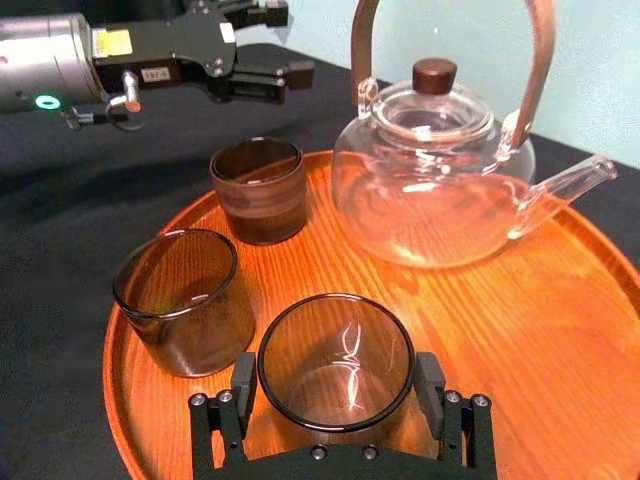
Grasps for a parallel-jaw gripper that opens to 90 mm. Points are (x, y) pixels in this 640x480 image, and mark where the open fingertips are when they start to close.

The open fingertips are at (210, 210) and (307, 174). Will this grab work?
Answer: Yes

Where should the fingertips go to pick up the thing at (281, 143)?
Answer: [[206, 203], [318, 180]]

